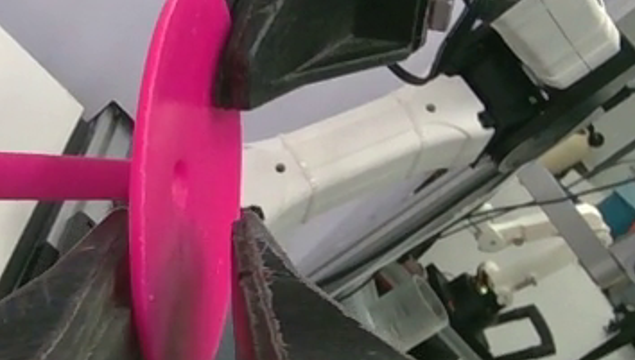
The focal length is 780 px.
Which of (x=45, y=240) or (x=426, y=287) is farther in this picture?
(x=426, y=287)

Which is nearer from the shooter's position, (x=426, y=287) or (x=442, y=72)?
(x=442, y=72)

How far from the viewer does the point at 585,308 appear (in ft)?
9.603

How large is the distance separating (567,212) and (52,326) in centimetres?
79.9

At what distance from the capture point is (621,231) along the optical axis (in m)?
0.847

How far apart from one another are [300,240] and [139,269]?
0.764 metres

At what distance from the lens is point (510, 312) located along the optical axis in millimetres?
1954

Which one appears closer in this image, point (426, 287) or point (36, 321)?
point (36, 321)

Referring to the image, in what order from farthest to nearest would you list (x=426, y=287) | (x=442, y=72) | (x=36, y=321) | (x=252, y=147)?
1. (x=426, y=287)
2. (x=442, y=72)
3. (x=252, y=147)
4. (x=36, y=321)

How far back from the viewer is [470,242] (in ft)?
5.100

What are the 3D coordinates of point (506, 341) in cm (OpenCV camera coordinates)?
(42.4, 36.8, 188.1)

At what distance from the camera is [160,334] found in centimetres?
11.8

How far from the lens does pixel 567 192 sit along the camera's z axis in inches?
32.57

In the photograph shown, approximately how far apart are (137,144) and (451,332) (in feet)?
4.744

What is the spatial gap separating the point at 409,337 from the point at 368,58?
78.9 cm

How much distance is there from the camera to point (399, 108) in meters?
0.541

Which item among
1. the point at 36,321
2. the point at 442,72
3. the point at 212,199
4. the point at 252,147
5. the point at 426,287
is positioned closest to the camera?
the point at 36,321

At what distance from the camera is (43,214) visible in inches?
22.87

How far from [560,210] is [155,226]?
77.0cm

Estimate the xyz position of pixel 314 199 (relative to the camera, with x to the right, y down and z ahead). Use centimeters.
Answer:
(-0.4, 1.2, 51.0)

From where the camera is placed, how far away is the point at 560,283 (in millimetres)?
3053

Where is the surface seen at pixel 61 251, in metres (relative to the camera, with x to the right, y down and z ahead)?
(-0.193, 0.054, 0.571)

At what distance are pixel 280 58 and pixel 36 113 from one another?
0.549 m
